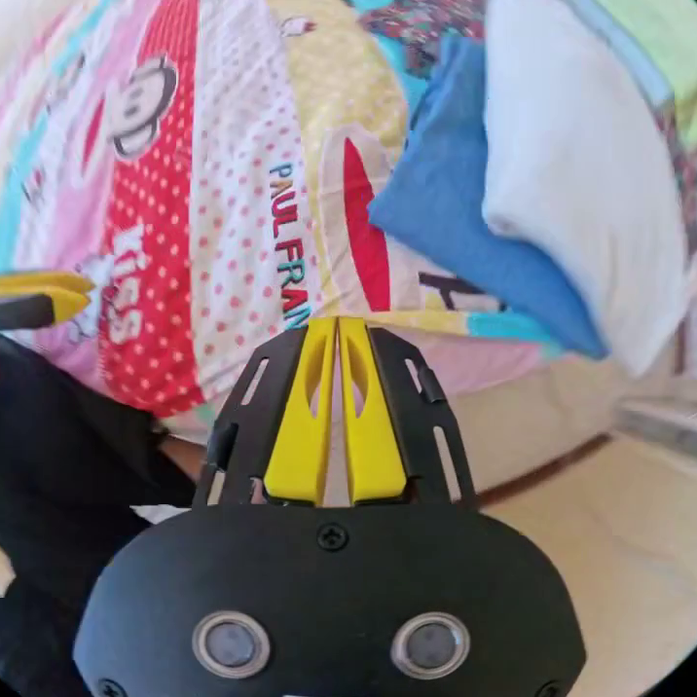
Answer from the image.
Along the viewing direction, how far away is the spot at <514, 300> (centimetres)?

around 17.2 centimetres

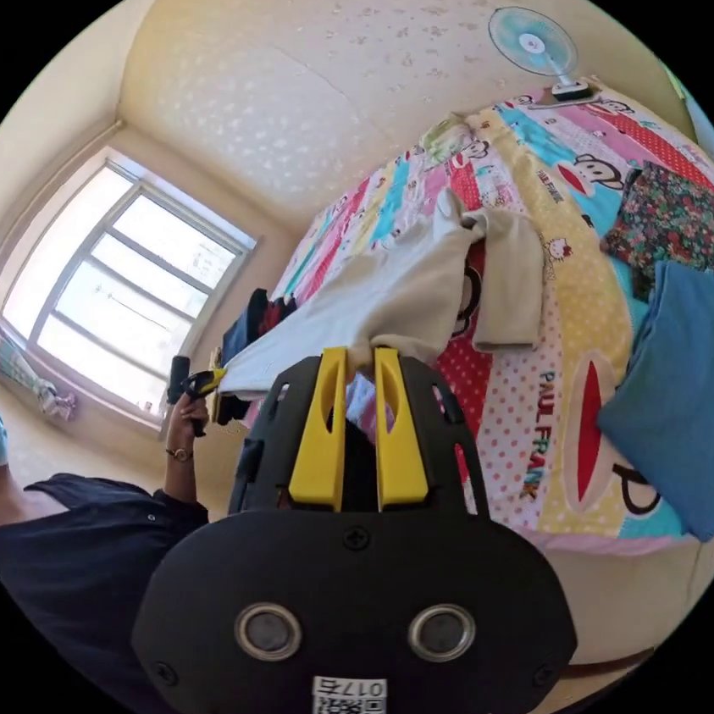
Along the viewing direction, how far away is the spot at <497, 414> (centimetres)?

around 27.2 centimetres

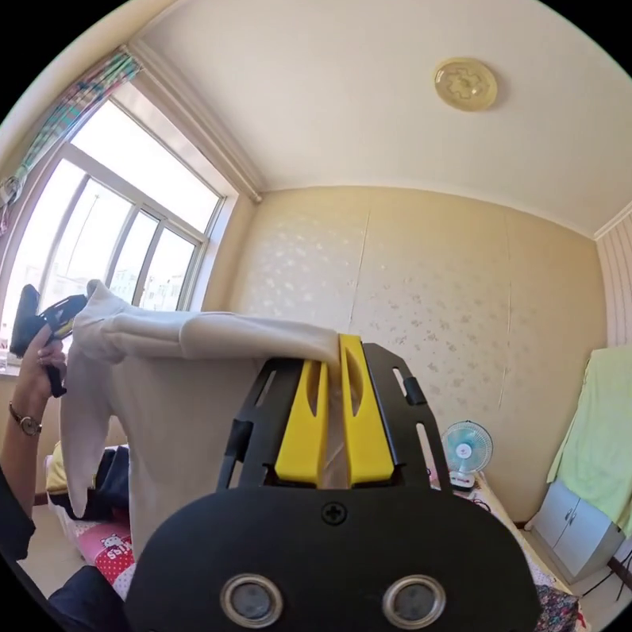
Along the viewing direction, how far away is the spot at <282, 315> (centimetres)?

around 183.7 centimetres

